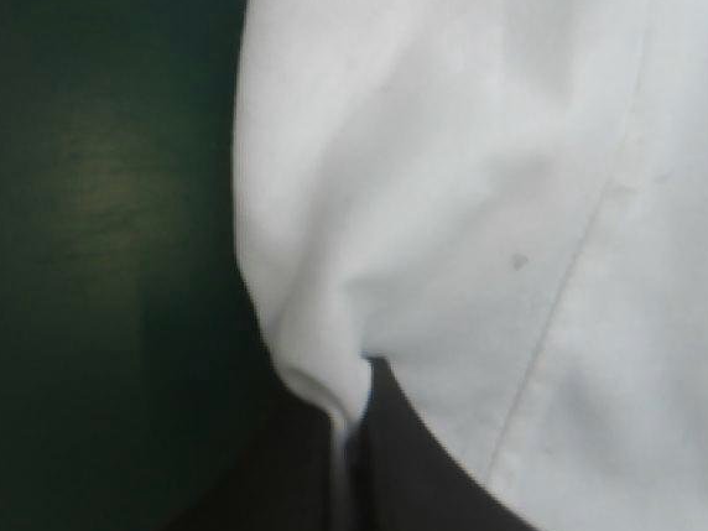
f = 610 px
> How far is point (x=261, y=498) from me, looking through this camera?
0.072 m
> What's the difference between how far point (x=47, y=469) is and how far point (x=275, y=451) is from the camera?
0.044 m
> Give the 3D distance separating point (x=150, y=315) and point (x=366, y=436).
0.052 m
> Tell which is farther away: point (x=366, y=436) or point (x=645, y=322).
Point (x=645, y=322)
